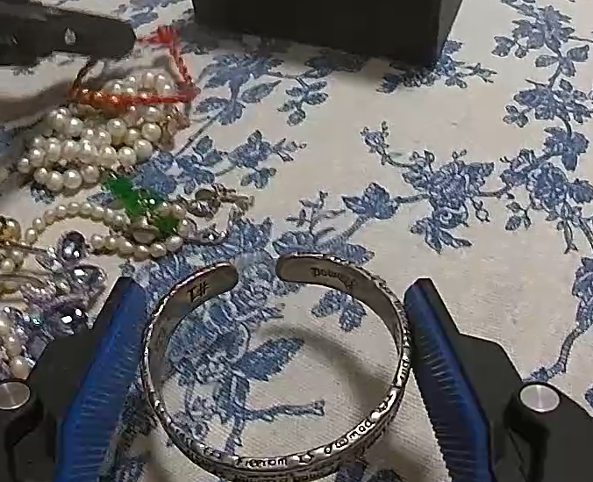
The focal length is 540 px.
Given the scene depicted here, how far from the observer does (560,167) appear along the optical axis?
18.7 cm

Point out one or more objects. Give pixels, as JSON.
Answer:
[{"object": "silver cuff bangle", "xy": [278, 372]}]

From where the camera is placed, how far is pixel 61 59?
0.852 ft

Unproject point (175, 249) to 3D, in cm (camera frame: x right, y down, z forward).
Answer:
(-4.0, 0.3, 17.6)

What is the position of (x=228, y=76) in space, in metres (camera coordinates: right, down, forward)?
(-0.031, -0.074, 0.236)

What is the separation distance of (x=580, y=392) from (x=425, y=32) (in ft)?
0.520

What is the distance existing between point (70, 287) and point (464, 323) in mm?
121

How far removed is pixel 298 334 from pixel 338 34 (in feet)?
0.487

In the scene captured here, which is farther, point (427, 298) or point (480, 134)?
point (480, 134)

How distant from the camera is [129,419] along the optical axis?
0.459ft

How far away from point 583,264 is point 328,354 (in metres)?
0.088

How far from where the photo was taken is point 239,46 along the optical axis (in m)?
0.253

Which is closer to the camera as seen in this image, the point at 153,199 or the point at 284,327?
the point at 284,327

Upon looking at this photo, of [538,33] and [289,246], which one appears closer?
[289,246]

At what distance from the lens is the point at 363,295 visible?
0.445ft

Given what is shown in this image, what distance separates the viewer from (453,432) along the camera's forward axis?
0.086 meters

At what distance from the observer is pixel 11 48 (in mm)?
145

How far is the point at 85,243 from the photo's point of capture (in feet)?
0.588
